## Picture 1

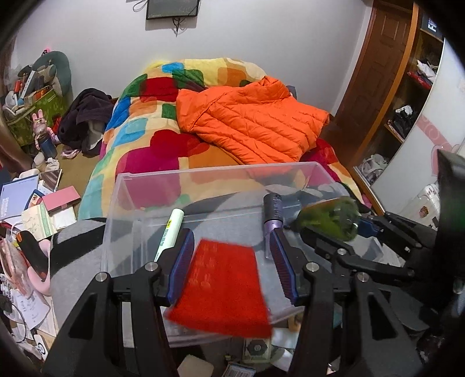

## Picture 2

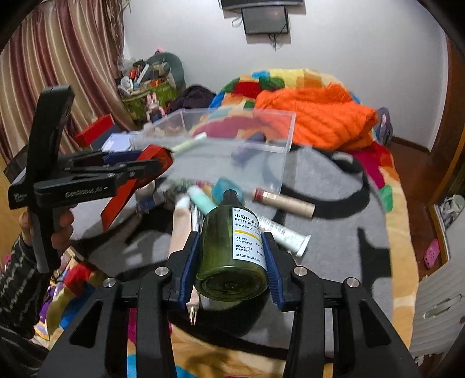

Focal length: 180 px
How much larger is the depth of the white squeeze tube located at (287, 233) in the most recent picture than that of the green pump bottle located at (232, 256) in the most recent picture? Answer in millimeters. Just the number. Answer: 90
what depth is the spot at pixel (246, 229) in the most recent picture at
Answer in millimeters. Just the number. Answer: 103
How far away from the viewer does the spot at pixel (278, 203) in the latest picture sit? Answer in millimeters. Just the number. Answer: 220
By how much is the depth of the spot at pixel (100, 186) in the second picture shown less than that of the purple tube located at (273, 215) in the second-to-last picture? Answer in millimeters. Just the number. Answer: 97
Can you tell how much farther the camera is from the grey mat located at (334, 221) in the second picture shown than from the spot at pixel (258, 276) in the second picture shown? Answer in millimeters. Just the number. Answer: 114
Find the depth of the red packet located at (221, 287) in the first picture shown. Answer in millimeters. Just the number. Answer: 97
